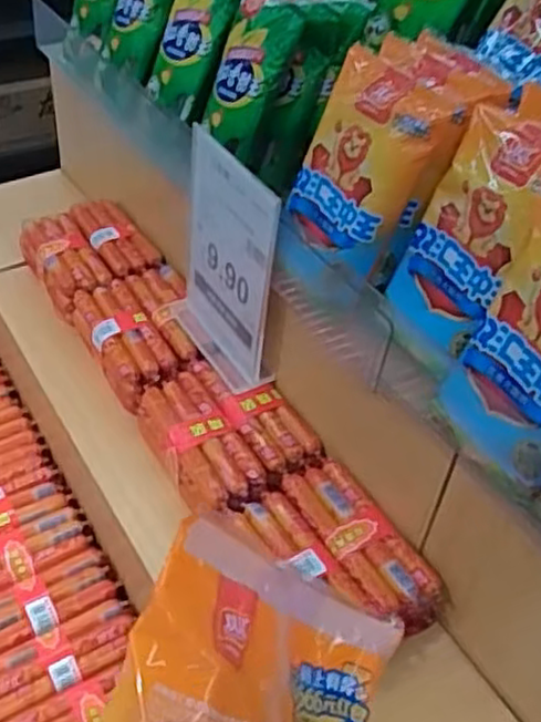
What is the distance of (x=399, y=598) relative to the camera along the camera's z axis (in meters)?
0.647

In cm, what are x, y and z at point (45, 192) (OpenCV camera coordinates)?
(-35.1, -26.3, 120.5)

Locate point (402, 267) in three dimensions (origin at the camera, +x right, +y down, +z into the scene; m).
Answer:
(0.110, -0.078, 0.654)

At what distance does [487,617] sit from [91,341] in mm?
506

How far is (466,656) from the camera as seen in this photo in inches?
26.63

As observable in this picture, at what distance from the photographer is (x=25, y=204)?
3.887 ft

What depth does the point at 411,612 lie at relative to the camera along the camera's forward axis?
666 mm

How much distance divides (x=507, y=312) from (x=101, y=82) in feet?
2.278

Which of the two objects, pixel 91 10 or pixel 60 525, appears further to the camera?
pixel 91 10

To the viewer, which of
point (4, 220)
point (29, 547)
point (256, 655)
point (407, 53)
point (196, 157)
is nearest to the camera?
point (256, 655)

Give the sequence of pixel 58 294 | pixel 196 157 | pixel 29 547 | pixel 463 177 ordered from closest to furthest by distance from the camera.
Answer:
pixel 463 177
pixel 196 157
pixel 29 547
pixel 58 294

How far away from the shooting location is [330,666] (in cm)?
29.9

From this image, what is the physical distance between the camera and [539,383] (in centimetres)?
51.8

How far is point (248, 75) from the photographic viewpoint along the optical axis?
75.9 cm

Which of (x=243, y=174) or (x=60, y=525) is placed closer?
(x=243, y=174)

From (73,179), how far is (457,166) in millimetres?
790

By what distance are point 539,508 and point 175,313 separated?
0.487 metres

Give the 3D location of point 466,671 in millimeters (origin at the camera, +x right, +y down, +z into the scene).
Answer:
(165, 262, 667)

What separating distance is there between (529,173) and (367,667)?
0.380 meters

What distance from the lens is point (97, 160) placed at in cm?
124.3

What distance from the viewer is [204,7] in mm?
841

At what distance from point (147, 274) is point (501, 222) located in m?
0.505
